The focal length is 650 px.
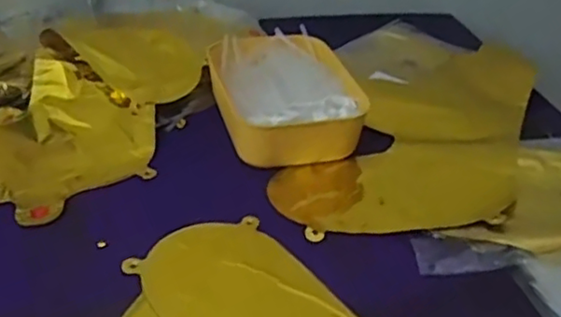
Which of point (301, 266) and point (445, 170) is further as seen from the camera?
point (445, 170)

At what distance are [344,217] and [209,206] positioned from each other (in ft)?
0.397

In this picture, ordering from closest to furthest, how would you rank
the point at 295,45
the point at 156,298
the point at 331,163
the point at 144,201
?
the point at 156,298
the point at 144,201
the point at 331,163
the point at 295,45

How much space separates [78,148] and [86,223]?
10.8 cm

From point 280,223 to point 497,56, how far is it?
1.231 ft

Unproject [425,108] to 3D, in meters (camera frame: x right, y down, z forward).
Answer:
(0.172, -0.059, 0.770)

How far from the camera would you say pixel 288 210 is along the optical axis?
1.906 ft

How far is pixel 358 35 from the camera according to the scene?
90.7 cm

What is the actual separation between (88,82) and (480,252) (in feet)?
1.426

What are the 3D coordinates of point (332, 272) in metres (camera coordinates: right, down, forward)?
(0.043, 0.093, 0.528)

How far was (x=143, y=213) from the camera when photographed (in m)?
0.569

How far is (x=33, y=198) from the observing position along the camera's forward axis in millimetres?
576

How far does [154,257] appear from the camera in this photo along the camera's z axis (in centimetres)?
52.1

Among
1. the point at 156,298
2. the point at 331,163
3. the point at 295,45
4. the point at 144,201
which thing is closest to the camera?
the point at 156,298

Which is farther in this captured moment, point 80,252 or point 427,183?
point 427,183

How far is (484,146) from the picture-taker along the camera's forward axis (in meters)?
0.639

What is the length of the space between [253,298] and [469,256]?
0.180 metres

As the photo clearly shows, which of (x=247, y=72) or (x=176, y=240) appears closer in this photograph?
(x=176, y=240)

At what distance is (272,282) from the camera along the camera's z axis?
50.9 centimetres

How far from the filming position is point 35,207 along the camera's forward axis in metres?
0.569

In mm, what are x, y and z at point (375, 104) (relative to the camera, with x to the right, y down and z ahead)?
(118, -67, 805)

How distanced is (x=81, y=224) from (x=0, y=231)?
6.5 cm

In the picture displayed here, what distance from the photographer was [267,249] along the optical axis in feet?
1.774
